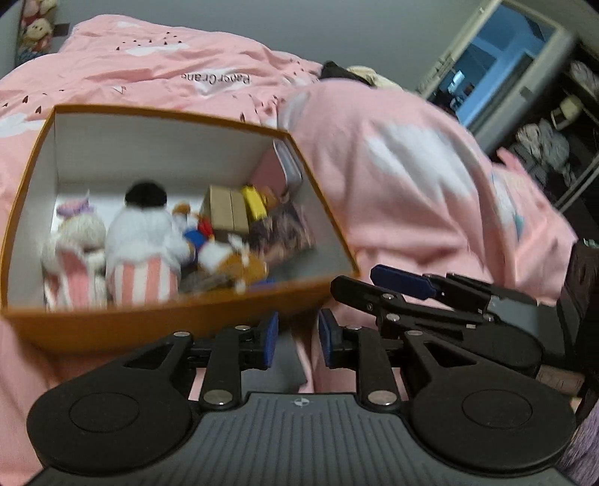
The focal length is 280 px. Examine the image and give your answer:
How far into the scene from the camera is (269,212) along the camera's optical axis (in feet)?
1.07

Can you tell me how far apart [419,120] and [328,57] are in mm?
1906

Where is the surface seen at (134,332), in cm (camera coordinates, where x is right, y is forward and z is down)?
(-12.2, 17.3, 6.0)

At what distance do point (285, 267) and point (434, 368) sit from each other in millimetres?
256

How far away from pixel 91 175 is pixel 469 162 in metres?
0.47

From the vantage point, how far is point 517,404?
0.04 m

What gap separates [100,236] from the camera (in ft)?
0.62

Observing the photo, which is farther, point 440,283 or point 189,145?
point 189,145

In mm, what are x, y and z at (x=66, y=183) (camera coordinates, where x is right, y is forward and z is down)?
(-292, 250, -82)

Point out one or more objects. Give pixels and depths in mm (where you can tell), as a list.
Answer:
- window [498, 71]
- pink tin [284, 164]: 319 mm
- bunched pink duvet [411, 179]: 280 mm
- orange box [149, 325]: 170 mm

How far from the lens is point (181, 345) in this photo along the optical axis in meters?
0.08

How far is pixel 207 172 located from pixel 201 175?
0.01m

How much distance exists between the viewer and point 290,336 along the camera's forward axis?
0.894ft

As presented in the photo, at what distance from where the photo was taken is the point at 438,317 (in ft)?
0.41

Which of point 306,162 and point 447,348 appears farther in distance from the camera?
point 306,162

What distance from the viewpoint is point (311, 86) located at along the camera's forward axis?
0.42 meters

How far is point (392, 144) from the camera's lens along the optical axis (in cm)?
29.2

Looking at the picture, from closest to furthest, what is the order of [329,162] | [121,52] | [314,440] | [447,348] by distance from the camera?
1. [314,440]
2. [447,348]
3. [329,162]
4. [121,52]
